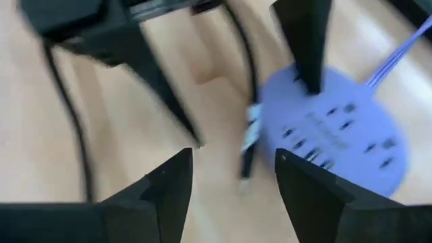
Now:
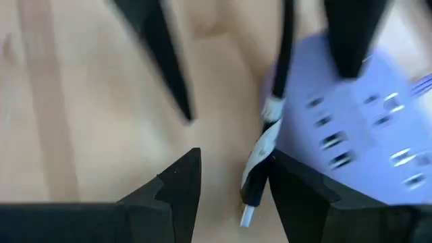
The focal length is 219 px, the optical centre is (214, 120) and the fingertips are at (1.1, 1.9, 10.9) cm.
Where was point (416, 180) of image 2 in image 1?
[387, 162]
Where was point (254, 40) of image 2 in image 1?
[242, 79]
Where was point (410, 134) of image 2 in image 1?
[371, 129]
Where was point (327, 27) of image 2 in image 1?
[294, 61]
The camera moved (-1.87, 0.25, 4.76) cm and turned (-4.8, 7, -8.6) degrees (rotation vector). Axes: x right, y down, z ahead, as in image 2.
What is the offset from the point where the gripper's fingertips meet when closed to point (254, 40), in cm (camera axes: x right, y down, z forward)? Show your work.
In image 1: (242, 79)
Lens distortion: small
With the camera's turn undone = (242, 79) rotated by (4.8, -7, 8.6) degrees = (223, 63)
Parallax in x = 223 − 254 = -31 px
Pixels from centre = 223 − 214 = 9 px
Depth = (focal length × move right − pixels from centre × move ahead) / parallax = (219 × (-1.87) − 9 × 4.76) / (-31) = (-409.53 − 42.84) / (-31) = -452.37 / (-31) = 14.6 cm
Right of the camera = (x − centre x) × depth / focal length = (254 − 214) × 14.6 / 219 = 2.7 cm
Down from the camera = (y − centre y) × depth / focal length = (40 − 120) × 14.6 / 219 = -5.3 cm
From the fingertips = (right, down, depth) − fingertips = (2.7, -5.3, 14.6) − (1.1, 1.9, 10.9) = (1.6, -7.2, 3.7) cm
Would the fingertips close on that exact spot? no
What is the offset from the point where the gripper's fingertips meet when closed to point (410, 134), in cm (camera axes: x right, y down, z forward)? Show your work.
In image 1: (371, 129)
Lens distortion: small
With the camera's turn undone = (371, 129) rotated by (4.8, -7, 8.6) degrees = (332, 130)
Parallax in x = 332 − 410 = -78 px
Pixels from centre = 332 − 214 = 118 px
Depth = (focal length × move right − pixels from centre × move ahead) / parallax = (219 × (-1.87) − 118 × 4.76) / (-78) = (-409.53 − 561.68) / (-78) = -971.21 / (-78) = 12.5 cm
Right of the camera = (x − centre x) × depth / focal length = (410 − 214) × 12.5 / 219 = 11.2 cm
Down from the camera = (y − centre y) × depth / focal length = (134 − 120) × 12.5 / 219 = 0.8 cm
From the fingertips = (right, down, depth) − fingertips = (11.2, 0.8, 12.5) − (1.1, 1.9, 10.9) = (10.1, -1.1, 1.6) cm
Would the fingertips close on that exact spot? no
